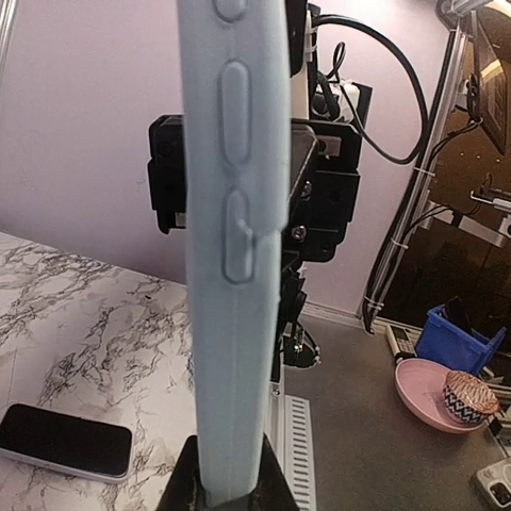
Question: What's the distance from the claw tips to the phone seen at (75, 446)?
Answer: 30.9 centimetres

